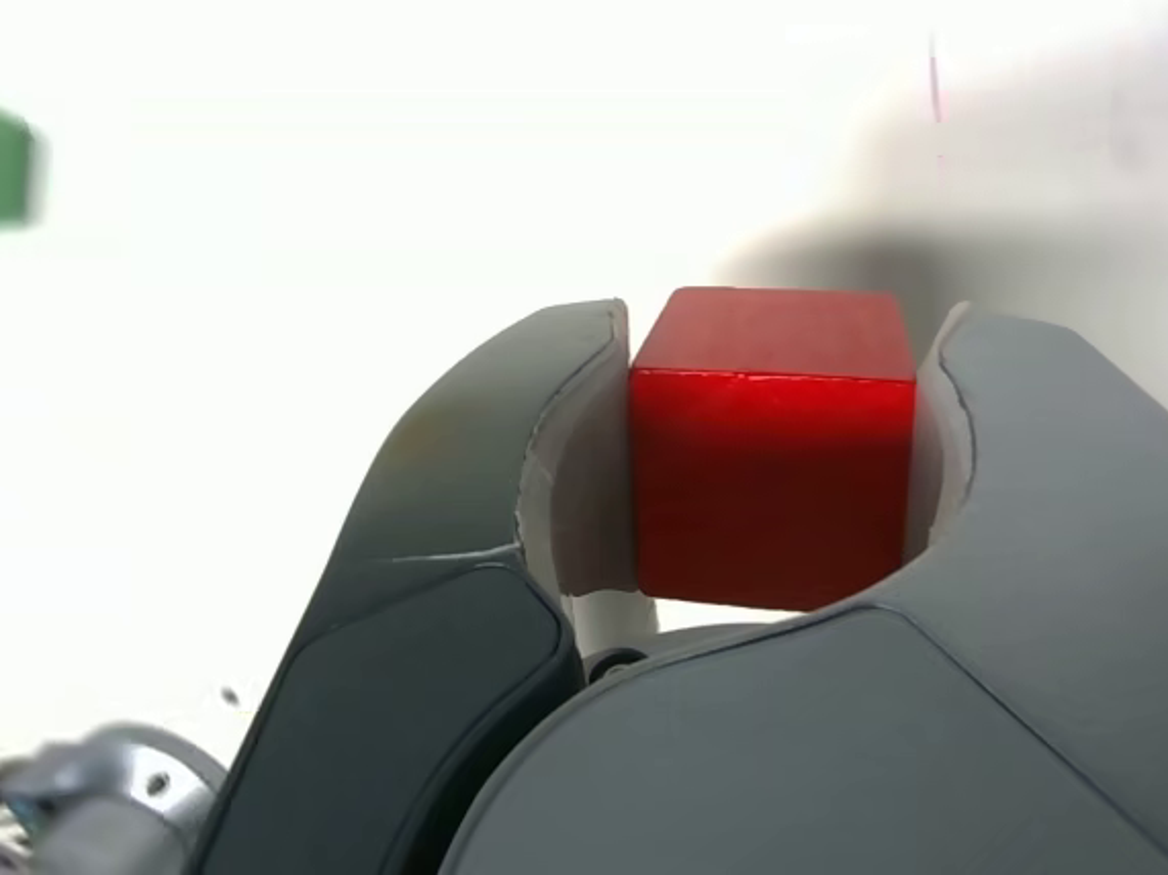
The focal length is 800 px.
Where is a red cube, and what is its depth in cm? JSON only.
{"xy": [772, 442], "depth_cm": 11.0}
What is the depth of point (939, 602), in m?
0.063
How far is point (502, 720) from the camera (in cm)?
6.2
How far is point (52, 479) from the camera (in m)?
0.348
